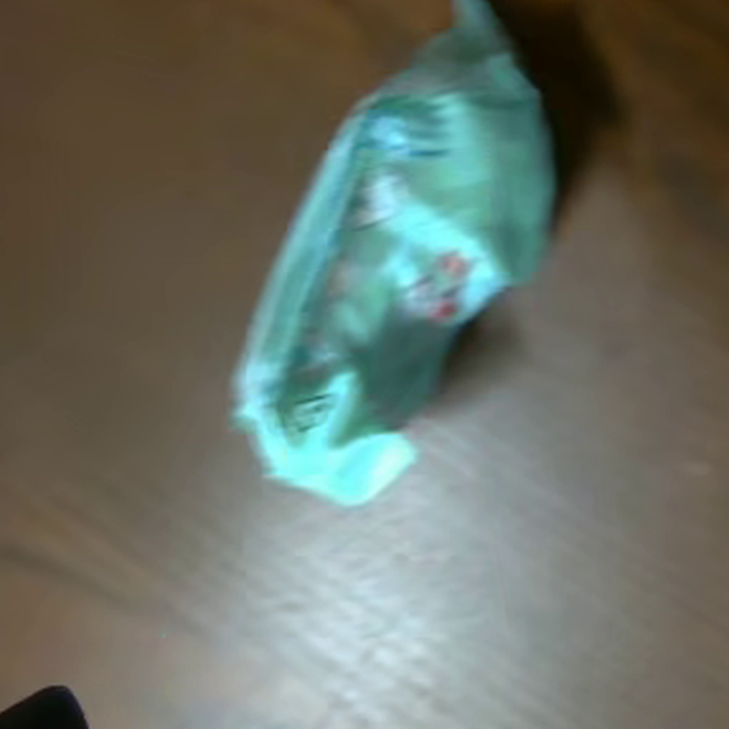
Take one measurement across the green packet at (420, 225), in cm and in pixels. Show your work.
Real size ≈ 10.2 cm
Opposite edges: (267, 465), (519, 71)
Size in the image = sqrt((519 - 267)^2 + (465 - 71)^2) = 468 px
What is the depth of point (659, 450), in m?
0.216
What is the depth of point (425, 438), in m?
0.230
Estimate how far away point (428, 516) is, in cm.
23.5
